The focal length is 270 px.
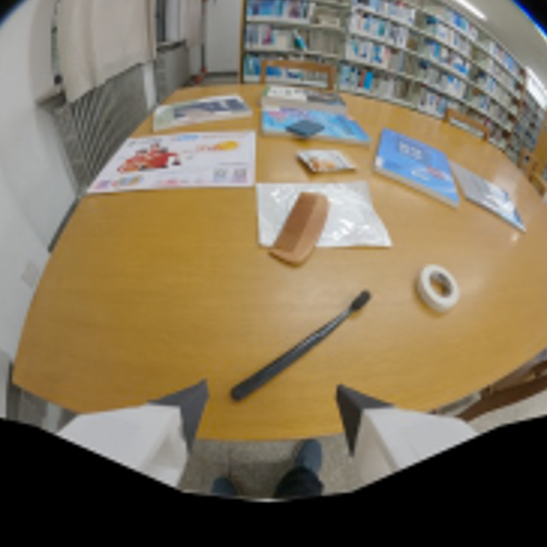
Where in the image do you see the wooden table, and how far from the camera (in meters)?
(127, 305), 0.259 meters

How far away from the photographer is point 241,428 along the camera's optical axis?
0.199 meters

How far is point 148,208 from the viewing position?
0.354 m

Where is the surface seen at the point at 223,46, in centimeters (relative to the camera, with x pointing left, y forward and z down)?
(80.2, 304.8, -377.7)

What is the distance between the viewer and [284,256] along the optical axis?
1.014 feet

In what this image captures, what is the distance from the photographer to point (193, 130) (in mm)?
524

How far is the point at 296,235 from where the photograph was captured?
32.9cm

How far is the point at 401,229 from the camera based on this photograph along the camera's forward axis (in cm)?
36.6

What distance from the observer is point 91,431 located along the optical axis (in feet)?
0.202

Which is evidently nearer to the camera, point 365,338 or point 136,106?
point 365,338

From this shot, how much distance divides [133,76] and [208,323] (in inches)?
89.02

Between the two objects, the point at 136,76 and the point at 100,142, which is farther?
the point at 136,76

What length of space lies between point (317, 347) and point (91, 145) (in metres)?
1.758

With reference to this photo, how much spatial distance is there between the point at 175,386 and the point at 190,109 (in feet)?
2.208

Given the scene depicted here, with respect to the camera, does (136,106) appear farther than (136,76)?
Yes

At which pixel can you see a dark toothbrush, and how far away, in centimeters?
(299, 347), 24.1 centimeters

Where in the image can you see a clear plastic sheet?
[356, 214]

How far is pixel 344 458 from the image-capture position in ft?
2.573

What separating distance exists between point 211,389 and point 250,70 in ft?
8.170

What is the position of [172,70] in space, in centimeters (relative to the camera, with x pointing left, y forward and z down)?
(126.9, 238.8, -257.8)
